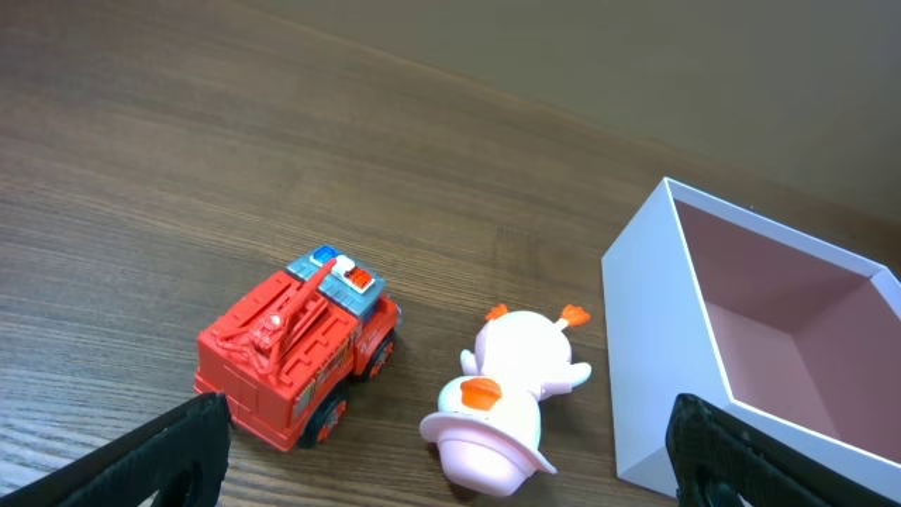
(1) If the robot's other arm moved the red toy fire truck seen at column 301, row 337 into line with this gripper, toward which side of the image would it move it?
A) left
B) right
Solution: B
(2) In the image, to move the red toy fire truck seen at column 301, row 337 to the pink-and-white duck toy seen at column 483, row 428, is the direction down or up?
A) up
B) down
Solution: B
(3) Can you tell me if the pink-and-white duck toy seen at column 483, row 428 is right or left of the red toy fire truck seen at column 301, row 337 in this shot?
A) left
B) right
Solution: B
